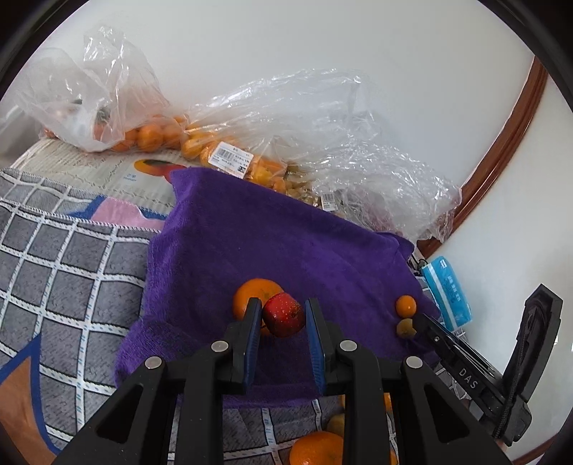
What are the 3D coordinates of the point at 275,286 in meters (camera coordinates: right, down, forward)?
(-0.005, 0.027, 0.156)

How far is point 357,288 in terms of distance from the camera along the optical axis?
10.27 inches

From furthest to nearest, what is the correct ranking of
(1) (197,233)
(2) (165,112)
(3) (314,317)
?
1. (2) (165,112)
2. (1) (197,233)
3. (3) (314,317)

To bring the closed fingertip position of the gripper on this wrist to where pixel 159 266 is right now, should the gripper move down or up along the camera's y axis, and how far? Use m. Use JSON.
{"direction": "up", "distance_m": 0.024}

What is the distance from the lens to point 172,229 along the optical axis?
140 mm

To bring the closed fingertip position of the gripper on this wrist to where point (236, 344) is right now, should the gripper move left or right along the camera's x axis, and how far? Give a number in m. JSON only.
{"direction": "left", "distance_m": 0.018}

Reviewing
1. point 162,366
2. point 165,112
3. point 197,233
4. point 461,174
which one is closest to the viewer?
point 162,366

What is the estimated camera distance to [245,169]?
27.4cm

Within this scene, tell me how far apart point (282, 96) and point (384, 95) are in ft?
0.72

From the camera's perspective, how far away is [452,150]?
40.9 centimetres

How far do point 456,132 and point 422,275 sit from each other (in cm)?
38.3

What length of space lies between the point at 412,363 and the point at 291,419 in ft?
0.36

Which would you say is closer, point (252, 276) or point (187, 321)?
point (187, 321)

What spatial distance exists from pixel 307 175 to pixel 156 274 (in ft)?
0.85

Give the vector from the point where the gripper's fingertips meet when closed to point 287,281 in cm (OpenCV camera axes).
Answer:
(0.4, -0.3, 7.9)

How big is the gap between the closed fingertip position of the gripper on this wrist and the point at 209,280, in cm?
6.6

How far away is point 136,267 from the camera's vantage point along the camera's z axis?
0.447ft

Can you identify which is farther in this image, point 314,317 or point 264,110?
point 264,110

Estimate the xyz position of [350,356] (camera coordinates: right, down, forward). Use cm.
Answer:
(2.4, 3.8, 6.9)

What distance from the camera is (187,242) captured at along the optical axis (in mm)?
143

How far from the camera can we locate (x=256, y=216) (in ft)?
0.78

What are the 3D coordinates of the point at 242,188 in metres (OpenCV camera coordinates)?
(-0.043, -0.064, 0.227)

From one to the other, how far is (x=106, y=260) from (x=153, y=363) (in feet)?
0.38

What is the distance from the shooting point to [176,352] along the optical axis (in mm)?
86

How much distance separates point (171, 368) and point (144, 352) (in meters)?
0.03

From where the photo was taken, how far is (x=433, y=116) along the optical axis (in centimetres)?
34.4
